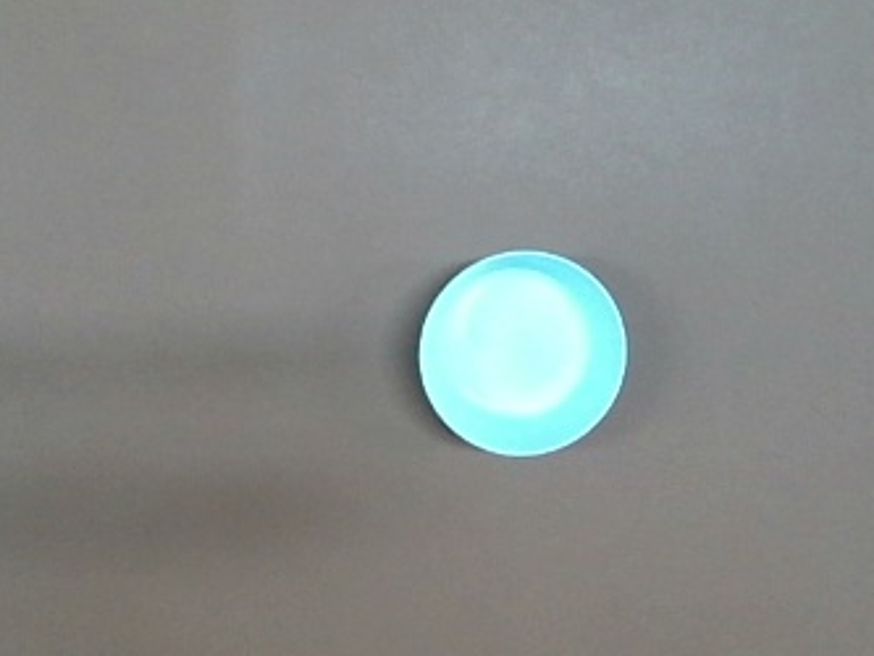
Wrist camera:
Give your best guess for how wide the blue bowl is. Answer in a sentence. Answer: It measures about 120mm.
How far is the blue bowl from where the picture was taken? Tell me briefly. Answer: 618mm.
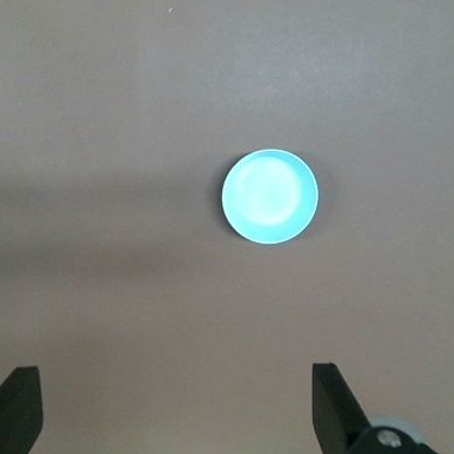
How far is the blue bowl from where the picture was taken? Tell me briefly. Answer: 603mm.
